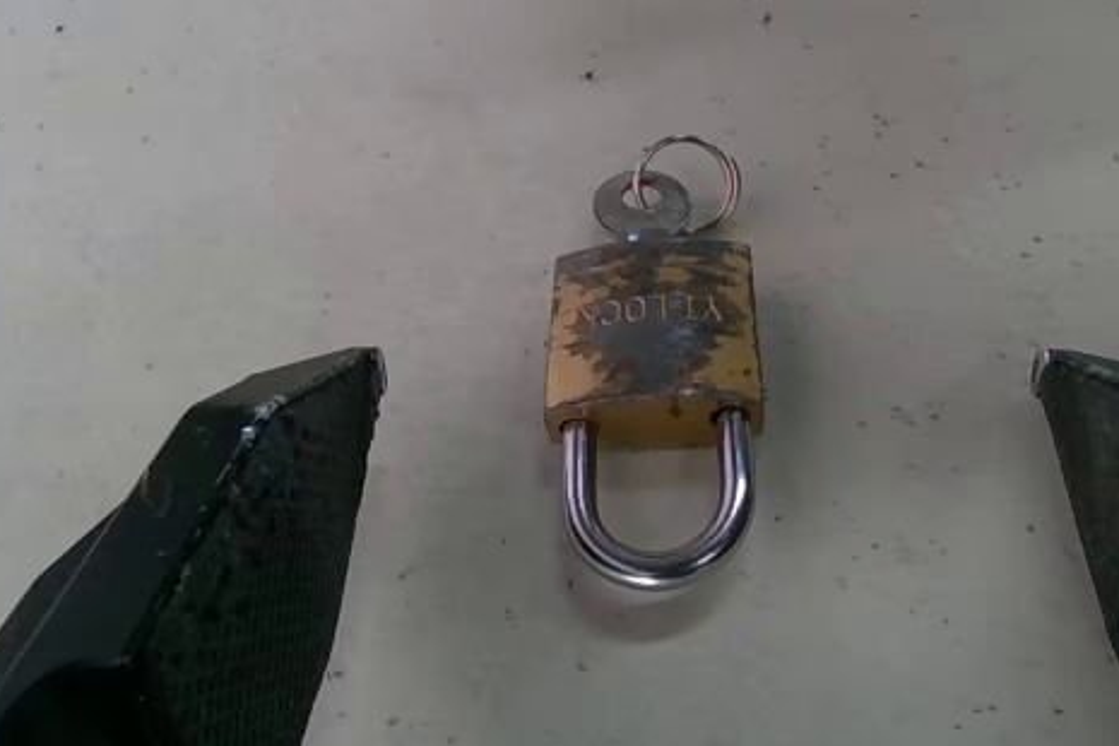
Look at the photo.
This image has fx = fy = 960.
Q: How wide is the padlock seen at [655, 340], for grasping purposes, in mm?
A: 22 millimeters.
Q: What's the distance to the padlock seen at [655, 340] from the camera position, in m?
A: 0.099 meters.
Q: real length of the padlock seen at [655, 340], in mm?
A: 38 millimeters.
